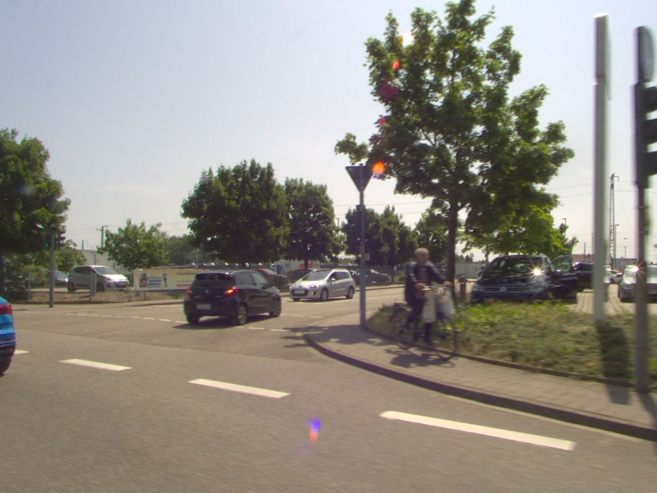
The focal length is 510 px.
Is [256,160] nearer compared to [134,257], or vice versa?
[256,160]

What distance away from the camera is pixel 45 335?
1159cm

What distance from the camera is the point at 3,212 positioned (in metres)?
23.3

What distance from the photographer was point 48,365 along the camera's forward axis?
7.94 meters

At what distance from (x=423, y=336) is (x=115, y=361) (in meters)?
5.10

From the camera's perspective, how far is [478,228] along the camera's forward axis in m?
16.3

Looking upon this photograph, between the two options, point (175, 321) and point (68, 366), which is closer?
point (68, 366)

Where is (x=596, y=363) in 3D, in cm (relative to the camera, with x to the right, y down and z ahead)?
(345, 144, 639)

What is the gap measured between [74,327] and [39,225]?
50.6 feet

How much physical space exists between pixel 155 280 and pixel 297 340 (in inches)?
650

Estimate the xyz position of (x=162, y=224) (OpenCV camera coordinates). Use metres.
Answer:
(-16.01, -2.00, 49.73)

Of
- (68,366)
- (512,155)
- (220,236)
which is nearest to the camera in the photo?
(68,366)

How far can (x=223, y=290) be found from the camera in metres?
13.3

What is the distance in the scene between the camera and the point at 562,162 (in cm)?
1490

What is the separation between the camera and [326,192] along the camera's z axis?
137 feet

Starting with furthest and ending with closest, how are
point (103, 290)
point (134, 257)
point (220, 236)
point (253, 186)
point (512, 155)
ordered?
point (134, 257), point (220, 236), point (253, 186), point (103, 290), point (512, 155)

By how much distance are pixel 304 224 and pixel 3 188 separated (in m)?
20.0

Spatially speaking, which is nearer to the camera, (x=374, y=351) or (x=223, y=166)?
(x=374, y=351)

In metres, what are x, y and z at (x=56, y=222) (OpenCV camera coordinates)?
(-13.59, -1.13, 25.84)

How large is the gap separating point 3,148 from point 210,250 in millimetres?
11891

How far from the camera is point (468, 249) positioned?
23398 millimetres

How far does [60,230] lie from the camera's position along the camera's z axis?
2699cm

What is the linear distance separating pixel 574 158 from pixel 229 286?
10.8 m
